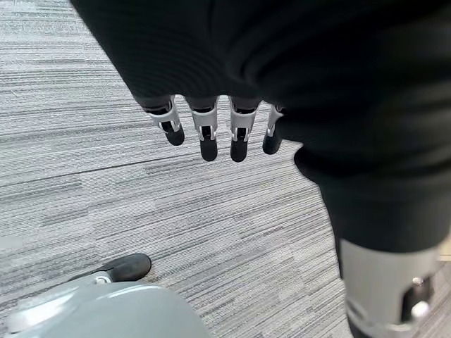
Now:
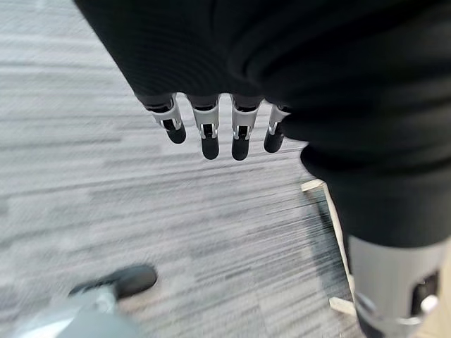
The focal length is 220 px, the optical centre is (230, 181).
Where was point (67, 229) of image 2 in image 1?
[130, 199]
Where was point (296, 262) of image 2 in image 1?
[319, 219]
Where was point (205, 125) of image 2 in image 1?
on the gripper
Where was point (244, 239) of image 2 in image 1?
[275, 201]
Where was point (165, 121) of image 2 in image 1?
on the gripper
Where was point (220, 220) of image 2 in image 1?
[253, 186]
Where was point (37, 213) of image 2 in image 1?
[104, 186]
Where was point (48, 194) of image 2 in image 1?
[111, 170]
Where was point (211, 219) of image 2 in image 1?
[245, 185]
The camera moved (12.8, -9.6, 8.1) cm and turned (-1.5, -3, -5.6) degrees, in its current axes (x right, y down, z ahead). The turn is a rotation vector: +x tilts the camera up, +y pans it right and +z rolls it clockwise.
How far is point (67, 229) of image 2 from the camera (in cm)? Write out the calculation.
Same point in image 1: (130, 199)
Lens distortion: small
Without the rotation = (130, 199) rotated by (1.5, 3, 5.6) degrees = (143, 184)
Disparity in x = 143 - 67 = 76 px
Pixels from centre = 143 - 230 = -87 px
Depth = (focal length * move right - pixels from centre * move ahead) / disparity = (220 * 12.8 - (-87) * 8.1) / 76 = (2816 - (-704.7)) / 76 = 3520.7 / 76 = 46.3 cm
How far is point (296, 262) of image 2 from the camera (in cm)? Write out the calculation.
Same point in image 1: (319, 219)
Lens distortion: small
Without the rotation = (319, 219) rotated by (1.5, 3, 5.6) degrees = (328, 223)
Disparity in y = 223 - 262 = -39 px
Pixels from centre = 223 - 181 = 42 px
Depth = (focal length * move down - pixels from centre * move ahead) / disparity = (220 * (-9.6) - 42 * 8.1) / (-39) = (-2112 - 340.2) / (-39) = -2452.2 / (-39) = 62.9 cm
